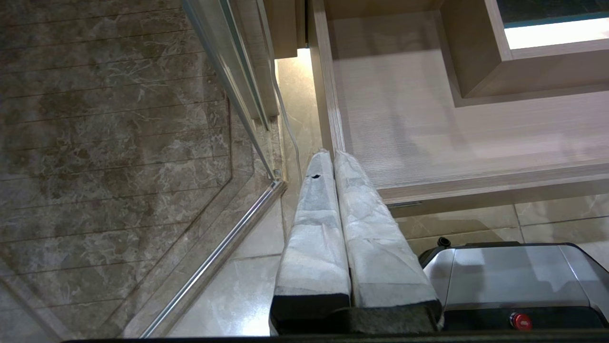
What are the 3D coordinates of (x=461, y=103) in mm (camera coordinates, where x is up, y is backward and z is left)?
(129, -547, -289)

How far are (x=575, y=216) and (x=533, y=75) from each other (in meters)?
0.466

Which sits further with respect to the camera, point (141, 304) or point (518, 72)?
point (141, 304)

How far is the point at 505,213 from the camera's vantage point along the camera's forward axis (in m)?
0.742

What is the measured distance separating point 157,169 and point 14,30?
65.9 cm

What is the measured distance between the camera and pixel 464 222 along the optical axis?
0.741m

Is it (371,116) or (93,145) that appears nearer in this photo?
(371,116)

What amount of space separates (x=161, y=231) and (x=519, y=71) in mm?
785

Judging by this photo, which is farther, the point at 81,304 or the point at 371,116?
the point at 81,304

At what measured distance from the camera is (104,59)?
2.890ft

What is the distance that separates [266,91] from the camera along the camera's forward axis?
66.0 centimetres

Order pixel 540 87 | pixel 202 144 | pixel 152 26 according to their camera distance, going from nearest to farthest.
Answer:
pixel 540 87 < pixel 202 144 < pixel 152 26

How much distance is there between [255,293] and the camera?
71.2cm

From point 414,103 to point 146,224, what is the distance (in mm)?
656

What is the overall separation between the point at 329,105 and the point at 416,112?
0.205 metres

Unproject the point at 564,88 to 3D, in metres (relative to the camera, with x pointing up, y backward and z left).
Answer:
(0.157, -0.547, -0.481)

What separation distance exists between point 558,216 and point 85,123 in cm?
124.0

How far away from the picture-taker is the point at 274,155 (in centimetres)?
77.5

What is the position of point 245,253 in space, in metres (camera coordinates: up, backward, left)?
(-0.187, -0.737, 0.134)

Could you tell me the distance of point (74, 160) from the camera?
31.25 inches

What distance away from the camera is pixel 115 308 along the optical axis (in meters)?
0.695

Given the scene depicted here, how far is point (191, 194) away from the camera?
762 millimetres

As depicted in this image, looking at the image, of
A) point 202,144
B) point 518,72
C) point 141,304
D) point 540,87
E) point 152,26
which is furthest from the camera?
point 152,26
